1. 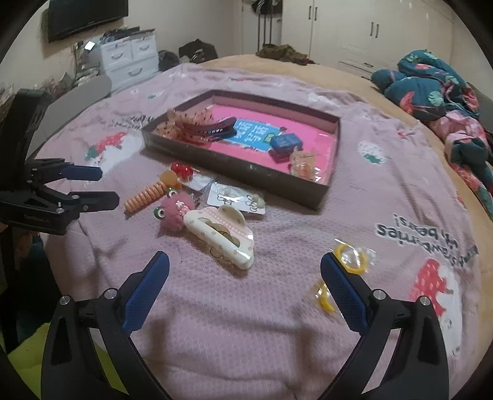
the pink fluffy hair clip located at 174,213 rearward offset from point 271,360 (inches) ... 3
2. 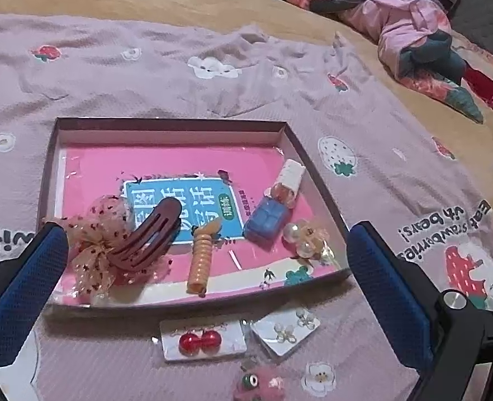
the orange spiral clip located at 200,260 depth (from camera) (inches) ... 12
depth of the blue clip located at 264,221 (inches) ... 14
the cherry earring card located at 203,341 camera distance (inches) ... 11
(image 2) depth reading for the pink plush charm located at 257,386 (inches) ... 10
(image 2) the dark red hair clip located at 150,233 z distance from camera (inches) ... 12
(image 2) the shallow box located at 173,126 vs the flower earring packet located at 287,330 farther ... shallow box
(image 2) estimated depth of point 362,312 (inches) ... 13
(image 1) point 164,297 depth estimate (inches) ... 6
